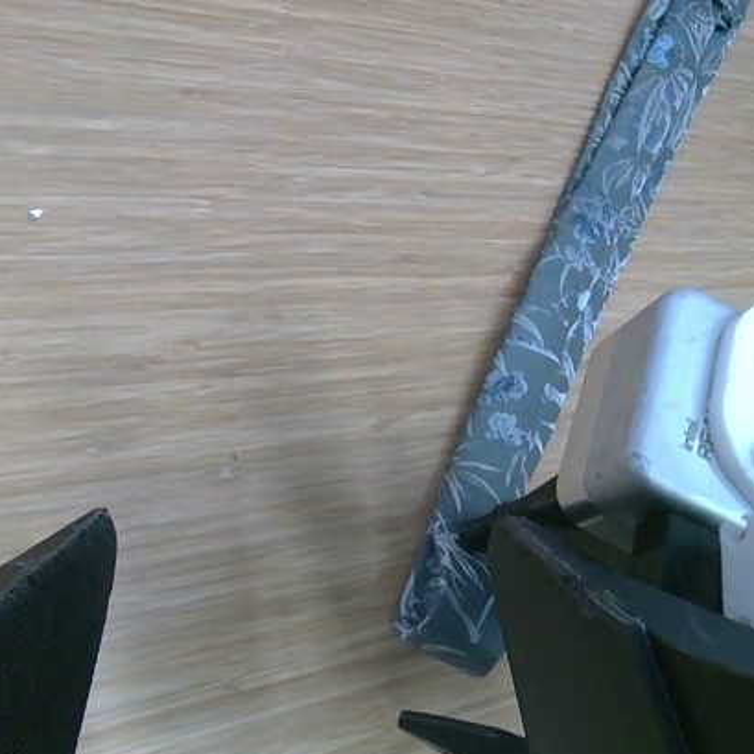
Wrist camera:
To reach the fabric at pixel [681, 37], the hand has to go right.
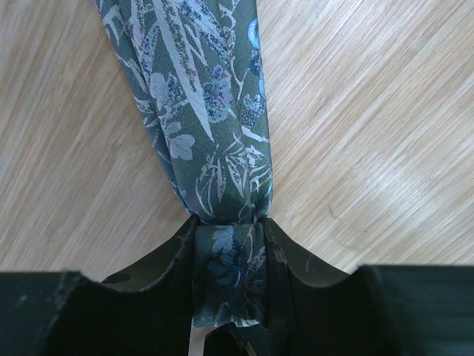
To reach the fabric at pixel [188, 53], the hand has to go left.
